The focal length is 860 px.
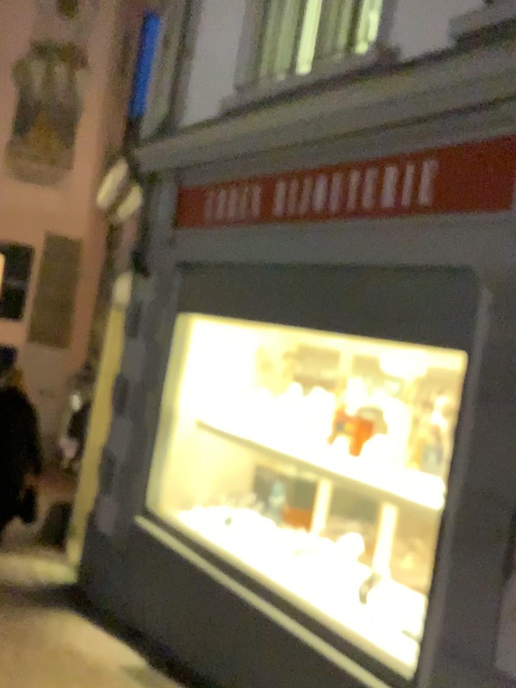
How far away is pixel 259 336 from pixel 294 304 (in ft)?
1.19

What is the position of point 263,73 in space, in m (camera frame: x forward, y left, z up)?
(4.60, -0.03, 1.45)

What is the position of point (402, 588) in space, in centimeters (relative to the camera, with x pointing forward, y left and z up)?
(417, -70, -118)

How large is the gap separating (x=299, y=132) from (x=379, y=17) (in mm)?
631

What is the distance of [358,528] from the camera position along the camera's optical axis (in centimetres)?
456

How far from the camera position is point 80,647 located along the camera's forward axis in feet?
15.4

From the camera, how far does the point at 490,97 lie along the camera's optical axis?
10.2 ft

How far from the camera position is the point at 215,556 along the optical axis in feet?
16.0

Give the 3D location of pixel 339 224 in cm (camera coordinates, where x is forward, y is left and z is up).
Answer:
(404, -38, 56)

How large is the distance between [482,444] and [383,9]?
6.85ft

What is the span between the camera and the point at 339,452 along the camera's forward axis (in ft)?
16.1

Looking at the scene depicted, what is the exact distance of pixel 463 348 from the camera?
3292 millimetres

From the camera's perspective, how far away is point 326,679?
11.8ft

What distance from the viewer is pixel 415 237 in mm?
3569

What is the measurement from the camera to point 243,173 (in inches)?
192
